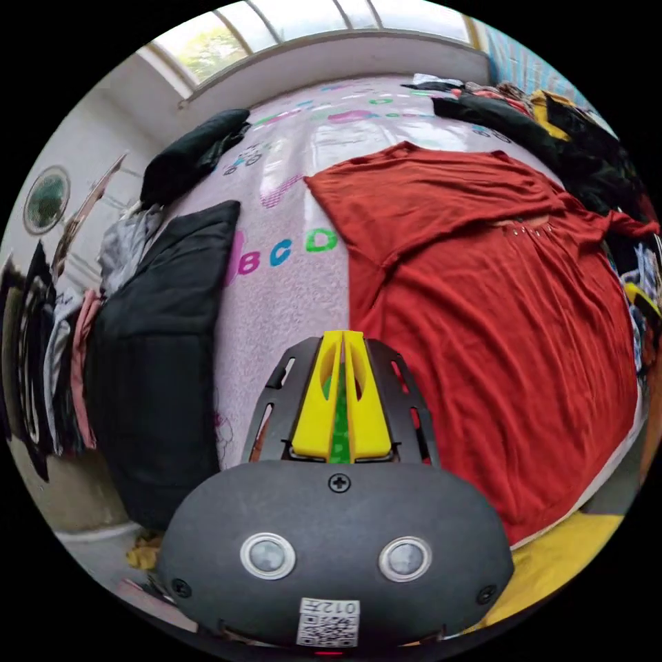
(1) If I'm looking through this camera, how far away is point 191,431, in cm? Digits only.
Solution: 24.3
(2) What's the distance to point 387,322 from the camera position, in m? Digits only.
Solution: 0.259
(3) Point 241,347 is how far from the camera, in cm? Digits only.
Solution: 31.6
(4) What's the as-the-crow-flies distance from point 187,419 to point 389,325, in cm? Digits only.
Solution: 34.7
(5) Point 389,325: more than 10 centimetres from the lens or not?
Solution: yep
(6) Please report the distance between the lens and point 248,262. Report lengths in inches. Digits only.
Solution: 14.0
